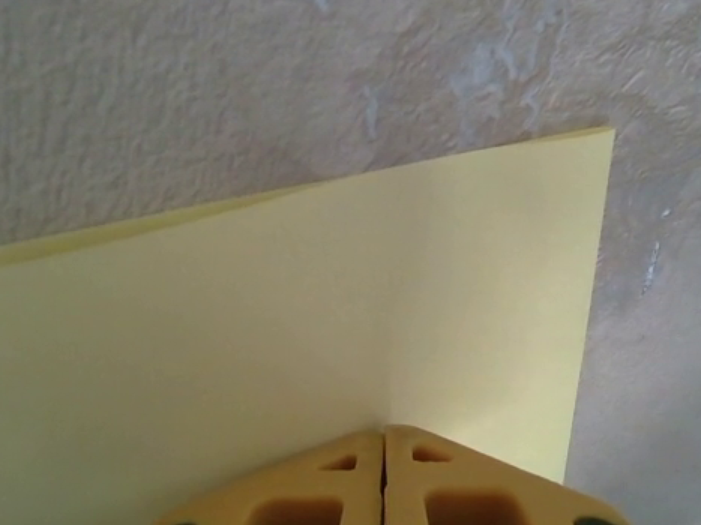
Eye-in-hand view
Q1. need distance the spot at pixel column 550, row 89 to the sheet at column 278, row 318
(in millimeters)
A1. 49

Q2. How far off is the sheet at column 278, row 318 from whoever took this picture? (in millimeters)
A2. 74

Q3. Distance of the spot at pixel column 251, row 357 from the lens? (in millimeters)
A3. 74

